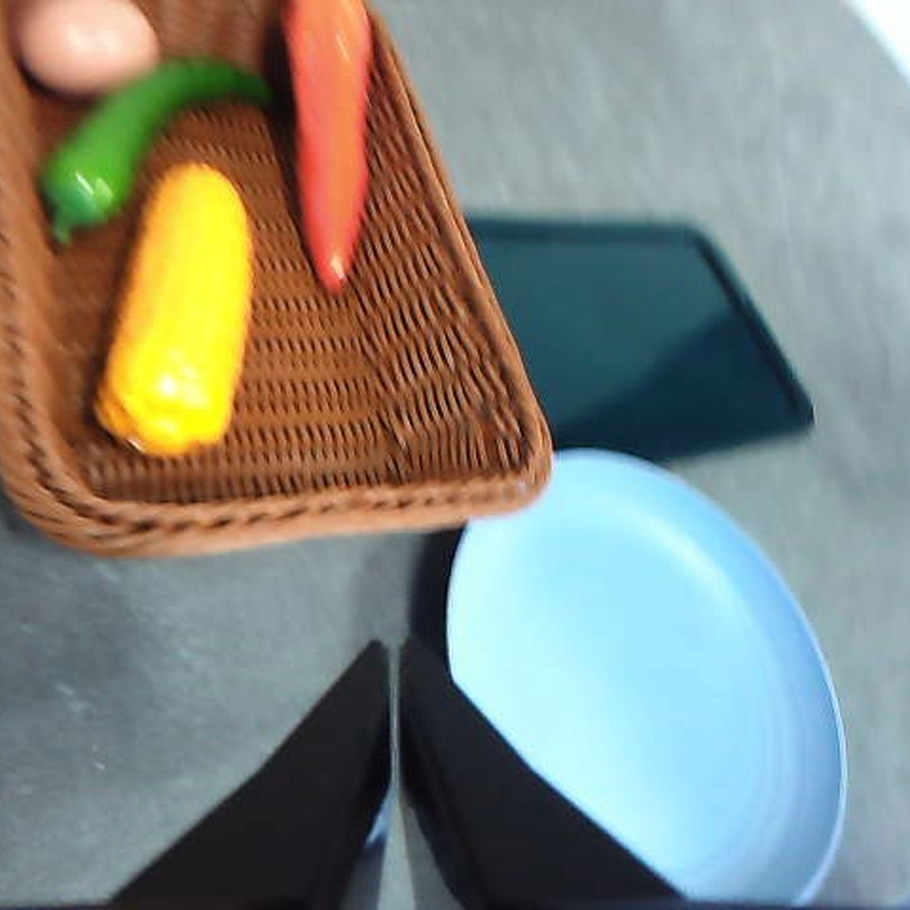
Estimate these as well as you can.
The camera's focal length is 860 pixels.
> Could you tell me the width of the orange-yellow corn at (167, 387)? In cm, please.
4 cm
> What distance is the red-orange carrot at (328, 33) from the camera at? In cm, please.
39 cm
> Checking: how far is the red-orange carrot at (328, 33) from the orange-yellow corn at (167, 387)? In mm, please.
208 mm
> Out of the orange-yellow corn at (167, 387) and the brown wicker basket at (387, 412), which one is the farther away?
The brown wicker basket
